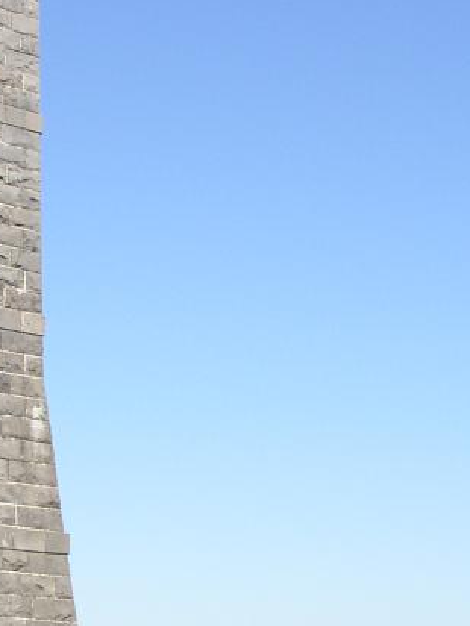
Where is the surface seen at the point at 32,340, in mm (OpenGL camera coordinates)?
(-2933, -394, -19829)

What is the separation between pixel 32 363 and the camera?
19.7m

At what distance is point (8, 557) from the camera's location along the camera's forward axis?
1859cm

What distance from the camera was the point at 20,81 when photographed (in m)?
21.0

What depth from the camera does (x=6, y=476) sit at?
1892cm

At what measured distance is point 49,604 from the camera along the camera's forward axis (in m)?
18.8

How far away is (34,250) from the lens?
20.3 m

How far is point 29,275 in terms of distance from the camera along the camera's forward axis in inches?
792

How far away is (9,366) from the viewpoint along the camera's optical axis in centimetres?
1946

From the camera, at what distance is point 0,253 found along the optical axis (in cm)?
1988
